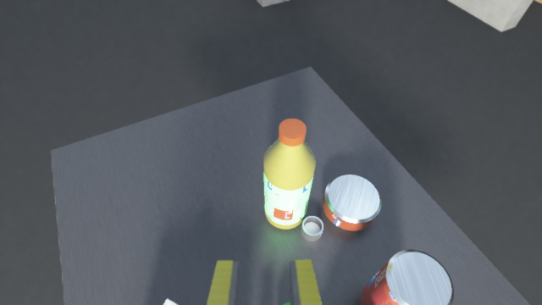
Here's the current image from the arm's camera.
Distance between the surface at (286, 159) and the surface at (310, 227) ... 6.3 inches
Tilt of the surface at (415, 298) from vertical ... 90°
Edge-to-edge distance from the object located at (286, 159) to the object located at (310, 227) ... 0.2 inches
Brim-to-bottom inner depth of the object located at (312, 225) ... 0.6 inches
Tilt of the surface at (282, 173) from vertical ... 27°
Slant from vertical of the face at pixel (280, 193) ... 0°
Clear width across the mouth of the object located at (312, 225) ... 1.0 inches
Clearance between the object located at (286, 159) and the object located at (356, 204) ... 1.1 inches
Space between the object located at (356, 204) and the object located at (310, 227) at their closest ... 0.7 inches
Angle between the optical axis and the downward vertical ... 37°
